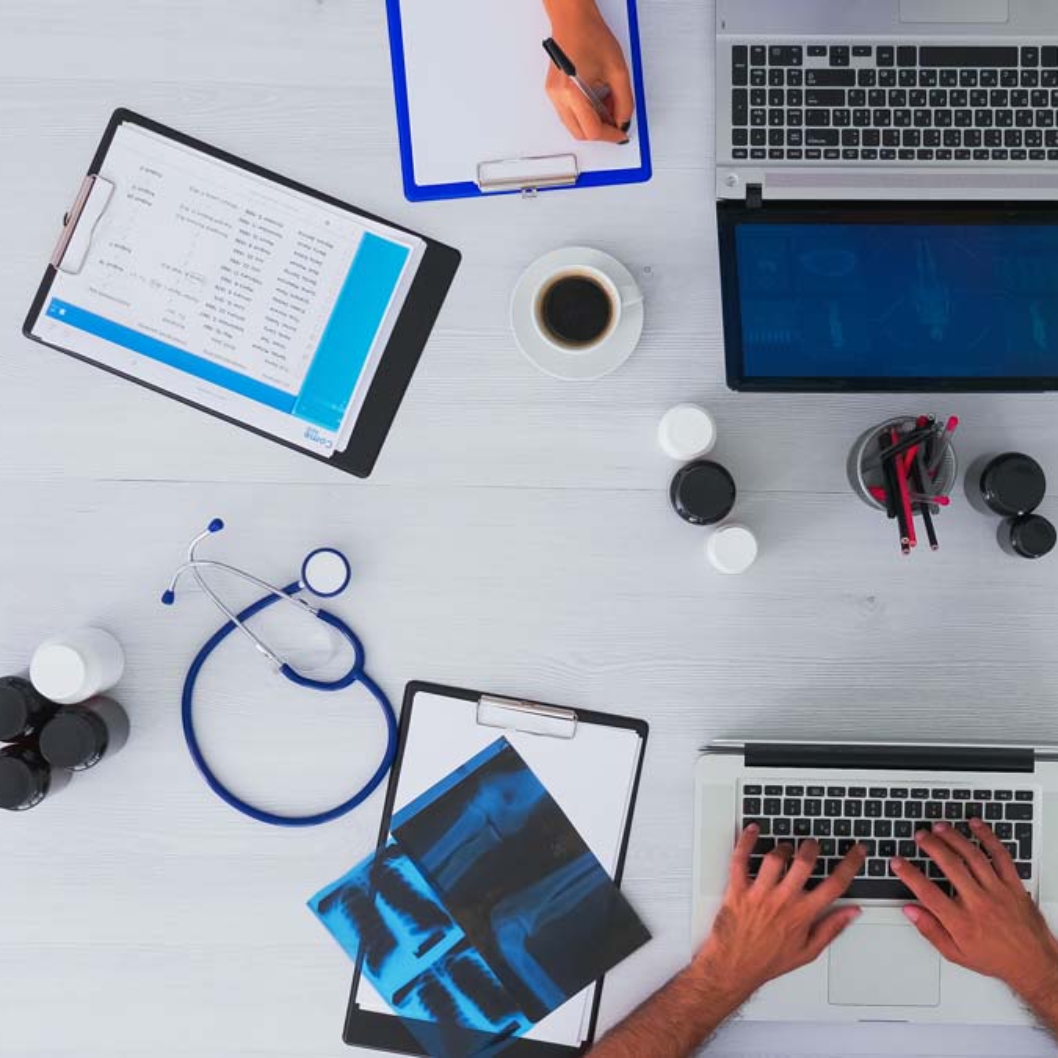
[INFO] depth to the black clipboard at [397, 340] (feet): 4.2
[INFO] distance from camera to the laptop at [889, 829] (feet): 4.2
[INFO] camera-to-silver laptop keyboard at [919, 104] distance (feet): 4.0
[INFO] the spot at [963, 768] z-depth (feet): 4.2
